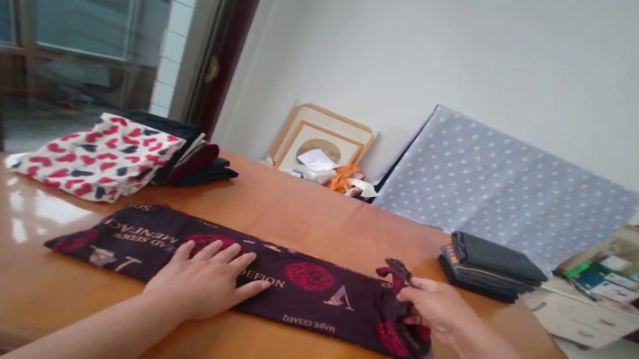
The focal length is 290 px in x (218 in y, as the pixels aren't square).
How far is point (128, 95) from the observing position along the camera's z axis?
66.11 inches

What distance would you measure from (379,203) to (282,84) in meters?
0.982

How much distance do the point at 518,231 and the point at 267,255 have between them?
1637 mm

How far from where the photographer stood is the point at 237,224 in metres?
0.589

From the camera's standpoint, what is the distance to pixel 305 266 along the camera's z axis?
48.8 cm

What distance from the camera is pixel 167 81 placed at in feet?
4.794

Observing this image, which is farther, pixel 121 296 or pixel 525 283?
pixel 525 283

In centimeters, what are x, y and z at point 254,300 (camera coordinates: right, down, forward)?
(-8.9, 22.6, 37.5)

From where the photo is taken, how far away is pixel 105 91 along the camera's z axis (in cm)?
169.0

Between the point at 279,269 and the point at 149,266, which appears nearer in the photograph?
the point at 149,266

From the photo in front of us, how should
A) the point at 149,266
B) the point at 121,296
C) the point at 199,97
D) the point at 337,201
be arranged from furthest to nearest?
the point at 199,97
the point at 337,201
the point at 149,266
the point at 121,296

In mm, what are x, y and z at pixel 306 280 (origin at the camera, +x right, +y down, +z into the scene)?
(-21, 225, 448)

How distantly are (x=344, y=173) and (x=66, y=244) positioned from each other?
4.093 feet

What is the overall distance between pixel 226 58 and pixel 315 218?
1083 mm

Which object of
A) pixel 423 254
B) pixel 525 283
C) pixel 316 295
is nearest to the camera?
pixel 316 295

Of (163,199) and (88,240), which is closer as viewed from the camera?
(88,240)

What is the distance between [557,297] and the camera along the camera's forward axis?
148.5 cm

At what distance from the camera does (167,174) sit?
2.020 feet

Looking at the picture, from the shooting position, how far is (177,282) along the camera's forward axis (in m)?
0.328

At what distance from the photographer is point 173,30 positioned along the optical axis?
52.70 inches

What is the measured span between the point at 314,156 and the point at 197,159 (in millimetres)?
948

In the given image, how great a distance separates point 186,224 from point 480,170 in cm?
141.5

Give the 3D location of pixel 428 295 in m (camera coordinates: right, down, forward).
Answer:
(0.145, 0.206, 0.344)
